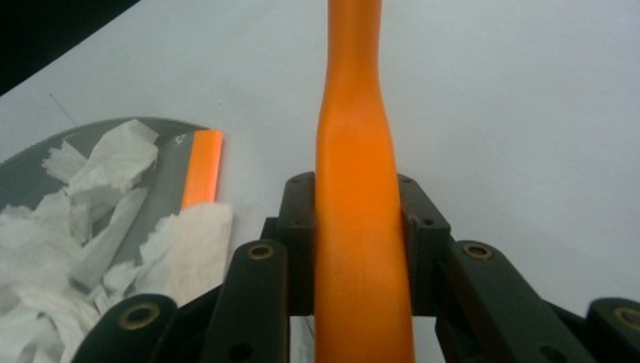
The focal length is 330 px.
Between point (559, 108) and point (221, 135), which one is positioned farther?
point (221, 135)

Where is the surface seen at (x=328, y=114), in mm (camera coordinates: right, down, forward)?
(3, -21, 103)

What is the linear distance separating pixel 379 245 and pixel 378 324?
0.70 inches

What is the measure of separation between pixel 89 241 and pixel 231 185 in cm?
8.7

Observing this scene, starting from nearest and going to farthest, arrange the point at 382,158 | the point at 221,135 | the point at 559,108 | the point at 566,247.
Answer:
the point at 382,158 → the point at 566,247 → the point at 559,108 → the point at 221,135

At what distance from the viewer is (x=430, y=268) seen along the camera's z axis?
7.7 cm

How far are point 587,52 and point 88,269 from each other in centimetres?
30.7

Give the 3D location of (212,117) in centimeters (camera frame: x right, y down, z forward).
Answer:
(-7.4, -4.4, 22.4)

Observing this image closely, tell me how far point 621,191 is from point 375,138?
130mm

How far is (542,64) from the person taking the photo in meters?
0.189

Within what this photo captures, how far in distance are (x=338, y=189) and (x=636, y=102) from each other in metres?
0.179

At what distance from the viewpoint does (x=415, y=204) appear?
0.087 metres

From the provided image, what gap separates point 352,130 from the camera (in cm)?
9.6

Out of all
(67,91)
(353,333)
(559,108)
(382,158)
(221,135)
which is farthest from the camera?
(67,91)

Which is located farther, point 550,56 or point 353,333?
point 550,56

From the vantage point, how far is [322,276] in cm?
7.9

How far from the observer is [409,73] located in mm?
207

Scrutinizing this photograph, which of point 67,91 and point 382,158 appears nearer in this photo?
point 382,158

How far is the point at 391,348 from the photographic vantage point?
7.1 centimetres

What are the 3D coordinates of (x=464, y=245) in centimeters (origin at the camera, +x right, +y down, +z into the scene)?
(3.2, 1.4, 7.3)

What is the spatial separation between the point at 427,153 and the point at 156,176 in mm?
162

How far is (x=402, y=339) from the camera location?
0.237ft

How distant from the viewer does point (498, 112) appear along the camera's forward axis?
0.587 ft
